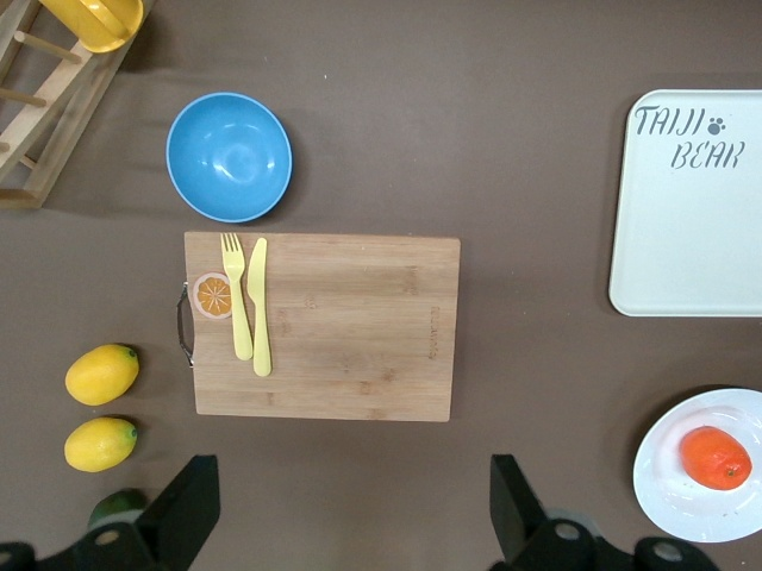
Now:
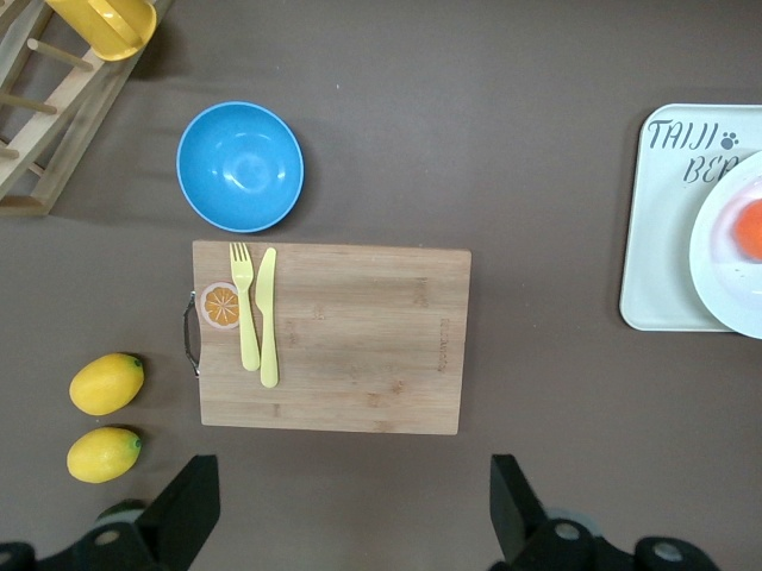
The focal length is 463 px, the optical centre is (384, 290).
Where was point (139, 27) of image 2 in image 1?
[126, 19]
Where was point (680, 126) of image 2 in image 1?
[667, 112]
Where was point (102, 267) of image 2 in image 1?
[96, 259]
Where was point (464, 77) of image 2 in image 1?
[451, 66]
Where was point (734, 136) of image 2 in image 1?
[720, 121]
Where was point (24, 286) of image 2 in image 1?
[19, 278]
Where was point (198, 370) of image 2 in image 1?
[192, 360]
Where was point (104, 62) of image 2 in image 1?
[92, 54]
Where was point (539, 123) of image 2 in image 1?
[527, 110]
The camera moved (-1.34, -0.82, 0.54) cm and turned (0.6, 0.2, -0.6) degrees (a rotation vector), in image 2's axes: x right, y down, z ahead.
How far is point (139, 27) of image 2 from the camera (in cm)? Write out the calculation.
In image 1: (126, 19)
Lens distortion: small
Without the rotation = (126, 19) rotated by (-0.6, -0.2, 0.6) degrees = (128, 22)
Parallax in x = 128 - 139 = -11 px
Pixels from centre = 128 - 384 = -256 px
Depth = (focal length * move right - pixels from centre * move ahead) / parallax = (463 * (-1.34) - (-256) * 0.54) / (-11) = (-620.42 - (-138.24)) / (-11) = -482.18 / (-11) = 43.8 cm
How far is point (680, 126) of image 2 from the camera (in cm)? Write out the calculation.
In image 1: (667, 112)
Lens distortion: small
Without the rotation = (667, 112) rotated by (-0.6, -0.2, 0.6) degrees = (665, 121)
Parallax in x = 665 - 680 = -15 px
Pixels from centre = 665 - 384 = 281 px
Depth = (focal length * move right - pixels from centre * move ahead) / parallax = (463 * (-1.34) - 281 * 0.54) / (-15) = (-620.42 - 151.74) / (-15) = -772.16 / (-15) = 51.5 cm
